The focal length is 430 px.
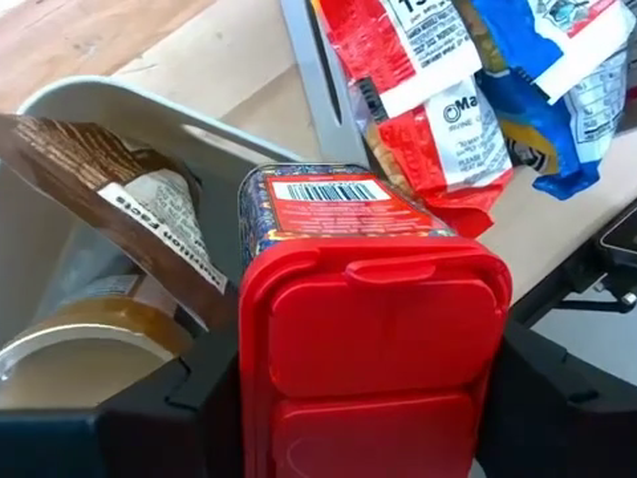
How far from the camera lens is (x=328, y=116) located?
0.708 feet

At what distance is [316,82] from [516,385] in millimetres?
176

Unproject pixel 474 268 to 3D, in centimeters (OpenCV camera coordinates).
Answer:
(2.5, 0.5, 7.0)

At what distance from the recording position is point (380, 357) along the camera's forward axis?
2.74 inches

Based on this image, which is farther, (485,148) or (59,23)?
(59,23)

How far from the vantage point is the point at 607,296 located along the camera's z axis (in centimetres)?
25.2

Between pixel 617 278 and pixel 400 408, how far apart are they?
226 mm

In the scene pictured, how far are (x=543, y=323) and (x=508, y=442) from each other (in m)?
0.207

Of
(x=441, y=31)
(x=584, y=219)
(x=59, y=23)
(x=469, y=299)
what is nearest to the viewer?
(x=469, y=299)

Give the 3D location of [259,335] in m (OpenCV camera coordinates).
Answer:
(-0.009, 0.015, 0.066)

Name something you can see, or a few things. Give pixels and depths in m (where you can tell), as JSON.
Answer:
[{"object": "brown packet", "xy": [113, 199]}, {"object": "white bin", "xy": [48, 106]}, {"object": "red-capped food container", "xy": [373, 266], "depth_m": 0.066}]

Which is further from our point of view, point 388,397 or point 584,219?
point 584,219

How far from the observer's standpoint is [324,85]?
212 millimetres

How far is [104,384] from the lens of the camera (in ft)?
0.348

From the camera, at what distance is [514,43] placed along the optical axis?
12.8 cm

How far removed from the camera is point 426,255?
68mm

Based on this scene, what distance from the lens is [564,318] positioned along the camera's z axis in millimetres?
256

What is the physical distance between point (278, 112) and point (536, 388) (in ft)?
0.578
